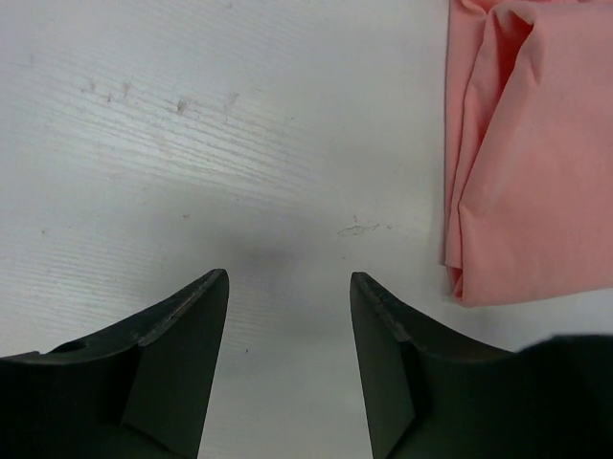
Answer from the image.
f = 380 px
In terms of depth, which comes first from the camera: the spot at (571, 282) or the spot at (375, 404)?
The spot at (375, 404).

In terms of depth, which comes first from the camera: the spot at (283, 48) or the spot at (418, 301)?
The spot at (283, 48).

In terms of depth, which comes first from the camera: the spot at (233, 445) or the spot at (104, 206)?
The spot at (104, 206).

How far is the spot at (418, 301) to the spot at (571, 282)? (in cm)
Approx. 10.9 cm.

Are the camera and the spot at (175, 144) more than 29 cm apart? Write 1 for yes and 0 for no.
0

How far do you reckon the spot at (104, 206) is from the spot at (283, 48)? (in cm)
Approx. 13.8 cm.

